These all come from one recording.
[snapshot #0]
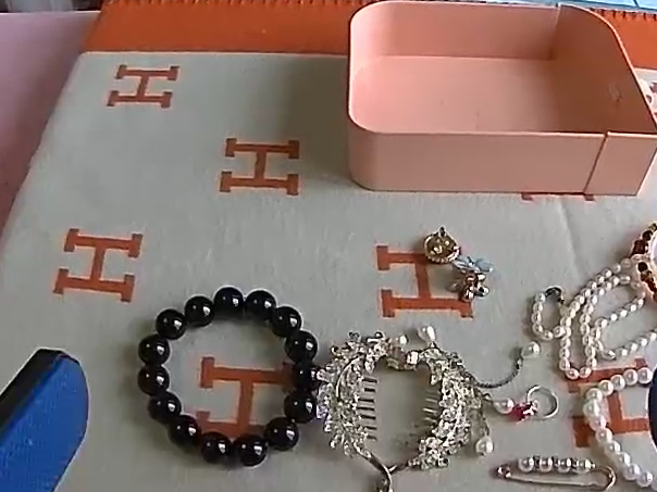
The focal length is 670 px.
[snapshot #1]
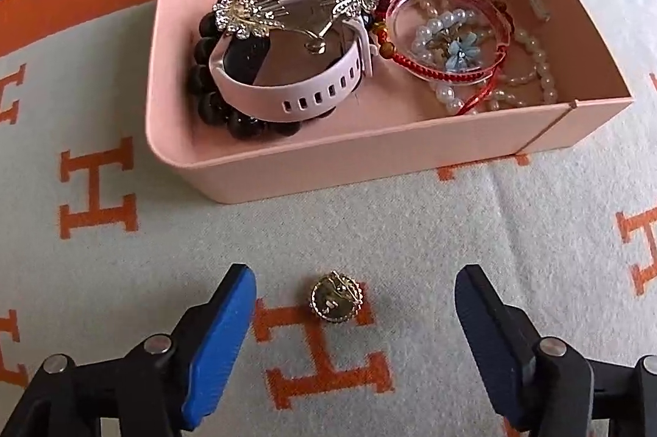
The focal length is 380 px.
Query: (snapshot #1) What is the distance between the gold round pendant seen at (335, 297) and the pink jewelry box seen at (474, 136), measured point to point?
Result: Close to 7.6 centimeters.
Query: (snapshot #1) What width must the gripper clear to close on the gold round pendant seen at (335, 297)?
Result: 1.9 centimeters
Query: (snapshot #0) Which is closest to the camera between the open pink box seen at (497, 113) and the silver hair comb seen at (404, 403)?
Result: That's the silver hair comb.
